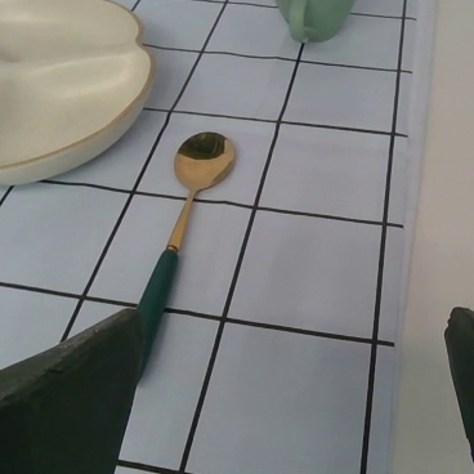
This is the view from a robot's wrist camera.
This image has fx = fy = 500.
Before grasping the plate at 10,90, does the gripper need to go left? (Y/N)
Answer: Y.
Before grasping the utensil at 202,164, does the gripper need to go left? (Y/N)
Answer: Y.
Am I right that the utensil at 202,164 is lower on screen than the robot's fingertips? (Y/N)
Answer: N.
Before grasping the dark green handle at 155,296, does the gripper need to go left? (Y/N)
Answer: Y.
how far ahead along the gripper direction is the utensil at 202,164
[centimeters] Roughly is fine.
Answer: 18 cm ahead.
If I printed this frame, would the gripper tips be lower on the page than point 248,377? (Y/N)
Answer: N.
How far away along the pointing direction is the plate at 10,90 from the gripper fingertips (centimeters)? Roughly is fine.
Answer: Looks like 24 cm.
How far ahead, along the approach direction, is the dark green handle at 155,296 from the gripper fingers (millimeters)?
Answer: 80 mm more.
